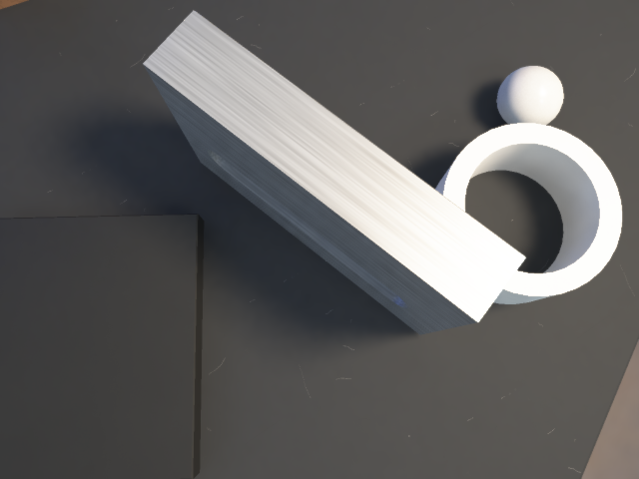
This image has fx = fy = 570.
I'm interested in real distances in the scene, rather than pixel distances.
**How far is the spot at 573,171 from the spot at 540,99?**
1.9 in

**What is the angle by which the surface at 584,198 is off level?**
90°

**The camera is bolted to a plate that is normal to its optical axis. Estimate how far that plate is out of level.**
12°

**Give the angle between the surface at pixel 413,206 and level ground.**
0°

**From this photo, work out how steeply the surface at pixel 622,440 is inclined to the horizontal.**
90°

